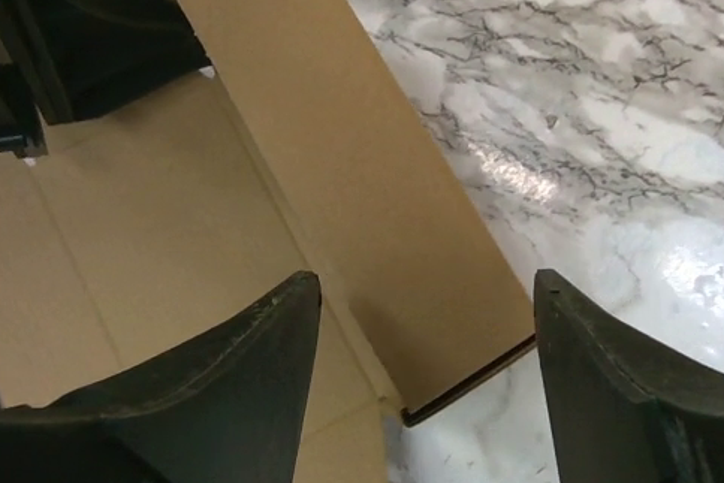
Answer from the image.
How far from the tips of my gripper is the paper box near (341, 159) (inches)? ~2.2 inches
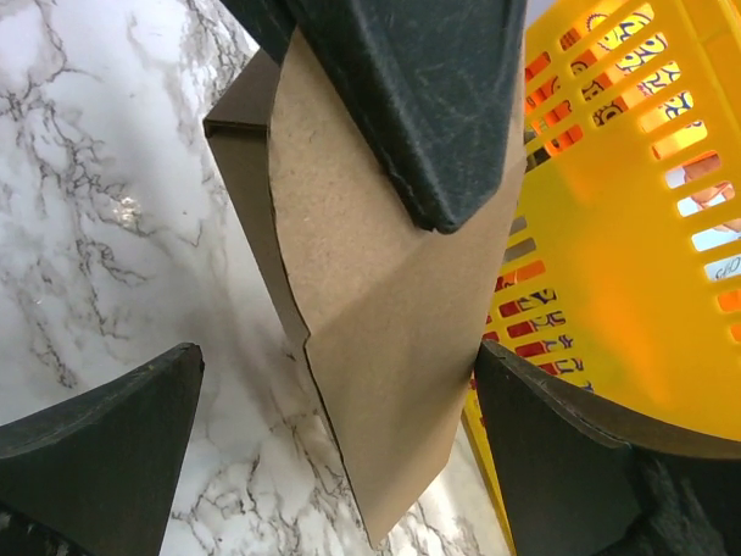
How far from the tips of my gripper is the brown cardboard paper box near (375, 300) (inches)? ~3.0 inches
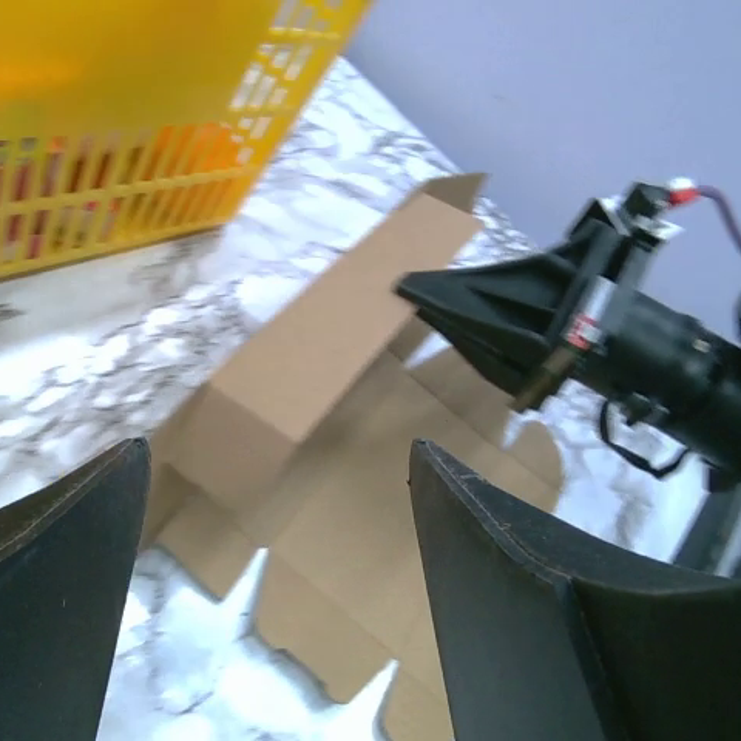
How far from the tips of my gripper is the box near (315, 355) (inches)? ~5.2 inches
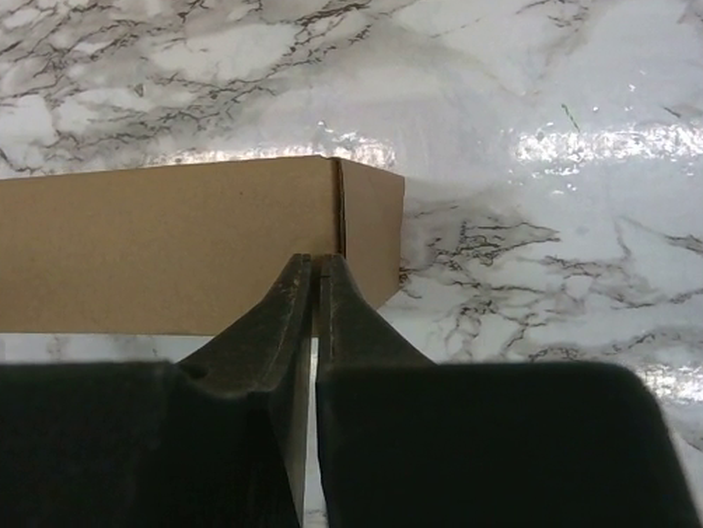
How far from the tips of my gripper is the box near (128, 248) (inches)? ~2.4 inches
